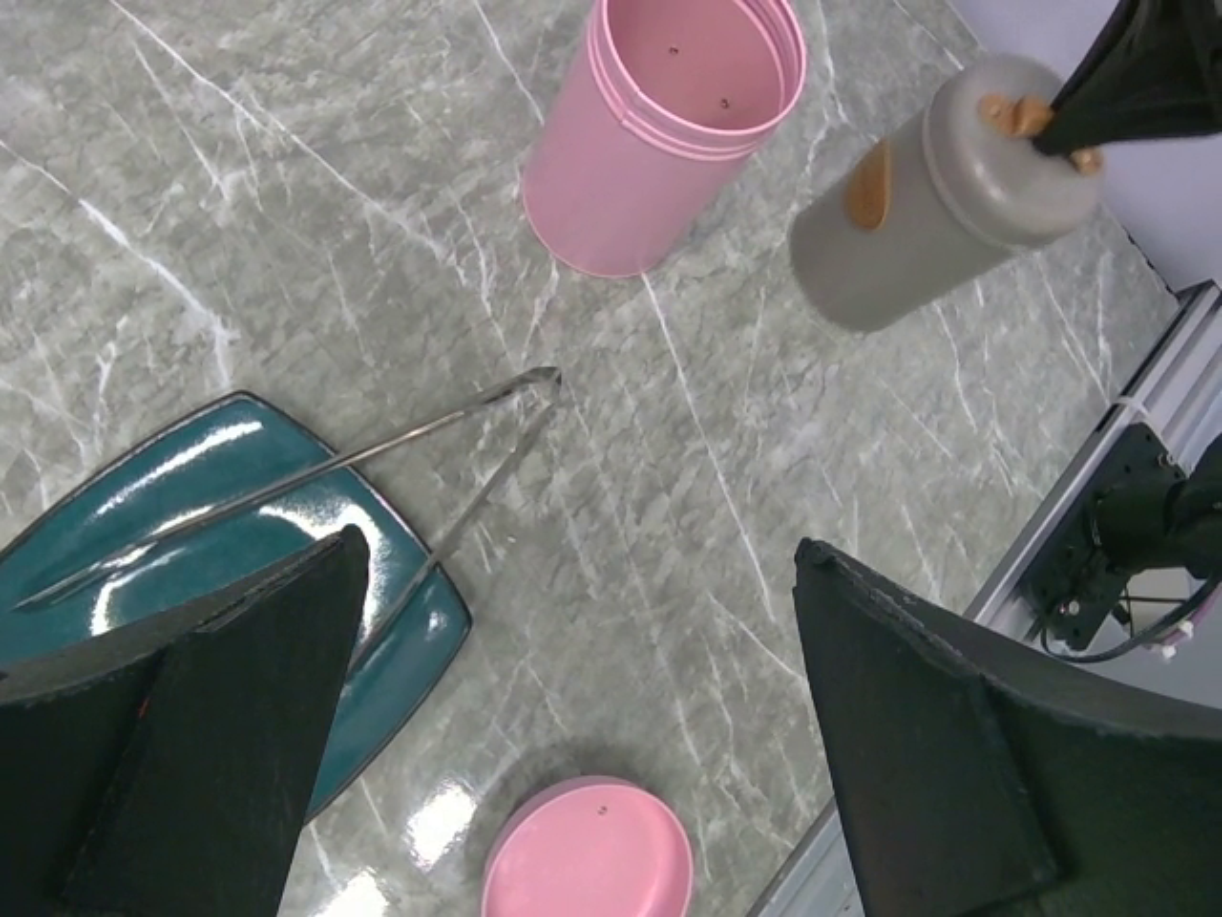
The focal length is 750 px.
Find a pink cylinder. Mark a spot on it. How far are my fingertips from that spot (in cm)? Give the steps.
Where the fingertips would meet: at (578, 552), depth: about 14.9 cm
Pink cylinder: at (669, 125), depth: about 33.1 cm
Ahead = object depth - fingertip depth = 33.1 - 14.9 = 18.2 cm
Right of the fingertips: about 3.3 cm
Down from the fingertips: about -16.8 cm
Straight-line distance = sqrt(ahead^2 + right^2 + down^2) = sqrt(18.2^2 + 3.3^2 + (-16.8)^2) = 25.0 cm
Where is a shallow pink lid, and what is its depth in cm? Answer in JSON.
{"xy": [589, 849], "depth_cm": 40.0}
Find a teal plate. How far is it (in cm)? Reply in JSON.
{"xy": [193, 480], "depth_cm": 35.6}
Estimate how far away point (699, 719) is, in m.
0.444
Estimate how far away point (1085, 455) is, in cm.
58.7
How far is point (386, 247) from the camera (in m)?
0.432
